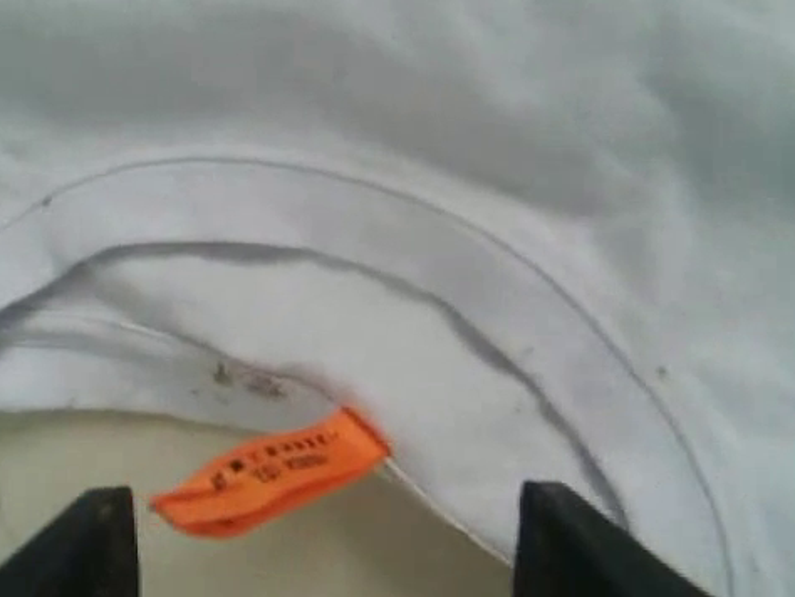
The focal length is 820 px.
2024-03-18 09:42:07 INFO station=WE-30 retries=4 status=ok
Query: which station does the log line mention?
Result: the log line mentions station WE-30.
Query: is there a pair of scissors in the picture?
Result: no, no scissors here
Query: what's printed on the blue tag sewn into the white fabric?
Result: the tag is actually orange, not blue, and its dark print is too blurry to read.
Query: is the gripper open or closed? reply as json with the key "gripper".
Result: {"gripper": "open"}
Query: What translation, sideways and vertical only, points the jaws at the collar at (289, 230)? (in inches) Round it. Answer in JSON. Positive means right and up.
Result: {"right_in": 0, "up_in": 1}
